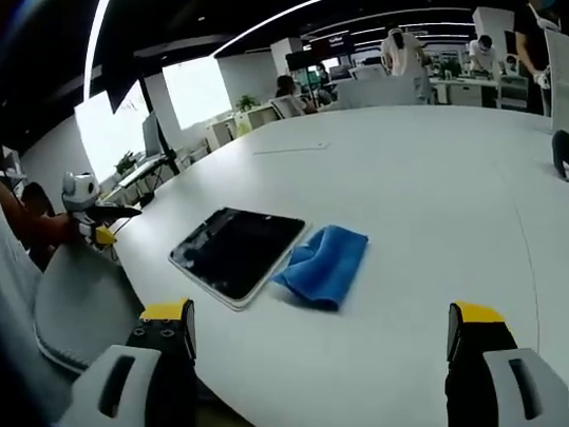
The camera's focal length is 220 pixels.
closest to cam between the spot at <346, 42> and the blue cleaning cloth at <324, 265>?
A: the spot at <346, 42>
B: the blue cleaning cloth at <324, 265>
B
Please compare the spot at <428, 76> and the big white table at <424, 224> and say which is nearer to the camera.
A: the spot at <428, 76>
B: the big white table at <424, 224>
B
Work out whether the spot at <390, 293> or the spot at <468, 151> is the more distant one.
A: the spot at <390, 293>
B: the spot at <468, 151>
B
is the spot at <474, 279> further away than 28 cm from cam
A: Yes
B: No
B
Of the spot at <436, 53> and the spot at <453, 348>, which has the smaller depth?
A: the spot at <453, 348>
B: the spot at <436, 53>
A
